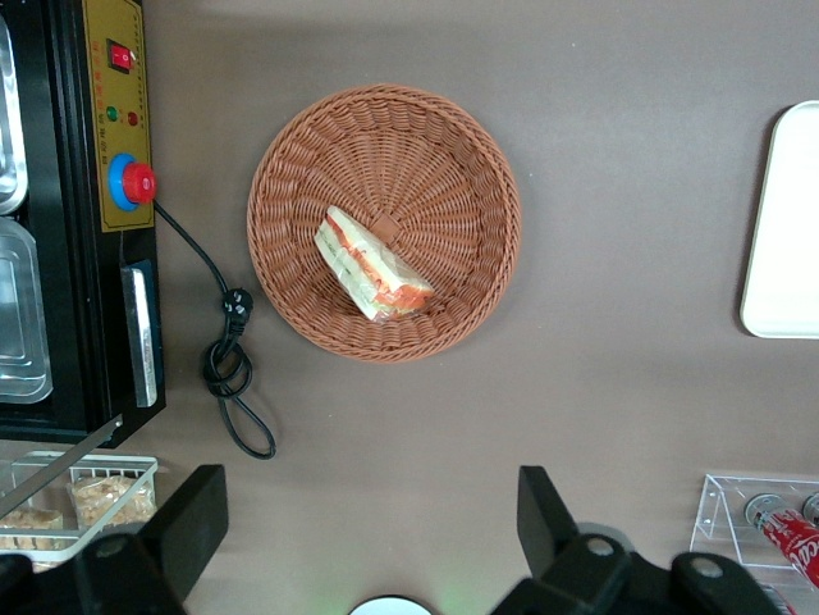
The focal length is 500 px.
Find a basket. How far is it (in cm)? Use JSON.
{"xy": [447, 154], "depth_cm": 54.7}
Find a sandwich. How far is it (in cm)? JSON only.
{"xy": [371, 267], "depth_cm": 49.0}
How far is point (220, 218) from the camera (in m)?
0.587
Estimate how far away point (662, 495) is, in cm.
65.6
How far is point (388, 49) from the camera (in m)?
0.540
